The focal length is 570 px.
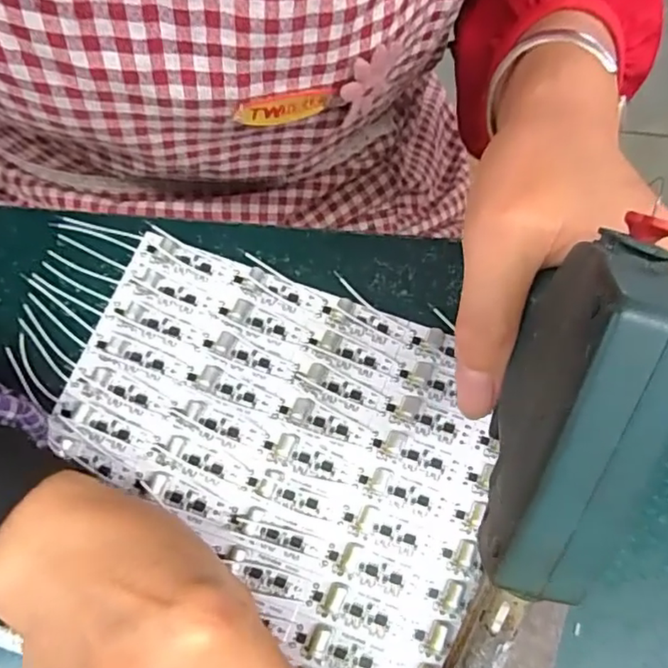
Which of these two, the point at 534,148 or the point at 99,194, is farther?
the point at 99,194

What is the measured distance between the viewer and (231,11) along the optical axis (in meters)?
0.221

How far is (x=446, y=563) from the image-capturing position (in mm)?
232

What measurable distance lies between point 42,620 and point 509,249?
18.6 centimetres

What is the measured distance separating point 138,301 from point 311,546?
0.145 m

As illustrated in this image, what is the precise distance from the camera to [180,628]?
15.6cm

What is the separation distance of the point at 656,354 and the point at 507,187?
3.11 inches

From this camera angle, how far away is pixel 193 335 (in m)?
0.289

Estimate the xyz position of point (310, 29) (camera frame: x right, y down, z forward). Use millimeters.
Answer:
(-6, -107, 232)

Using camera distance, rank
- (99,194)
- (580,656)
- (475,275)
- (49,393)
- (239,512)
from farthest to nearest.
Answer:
(99,194) > (49,393) > (239,512) > (580,656) > (475,275)

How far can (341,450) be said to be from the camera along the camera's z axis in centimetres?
25.8

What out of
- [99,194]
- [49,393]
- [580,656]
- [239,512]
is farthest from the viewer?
[99,194]

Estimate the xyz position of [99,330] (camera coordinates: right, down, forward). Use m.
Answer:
(-0.109, 0.002, 0.293)

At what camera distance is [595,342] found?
0.118 m

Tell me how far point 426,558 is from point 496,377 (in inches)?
4.00

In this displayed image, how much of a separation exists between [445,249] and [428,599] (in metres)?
0.170

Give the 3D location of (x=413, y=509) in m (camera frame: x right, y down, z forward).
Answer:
(0.036, 0.079, 0.244)

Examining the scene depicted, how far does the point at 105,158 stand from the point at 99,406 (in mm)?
116

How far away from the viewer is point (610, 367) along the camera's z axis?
11.7cm

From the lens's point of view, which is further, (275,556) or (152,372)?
(152,372)

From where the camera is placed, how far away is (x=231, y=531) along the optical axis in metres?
0.248

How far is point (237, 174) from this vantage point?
0.321 metres

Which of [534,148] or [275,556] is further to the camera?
[275,556]
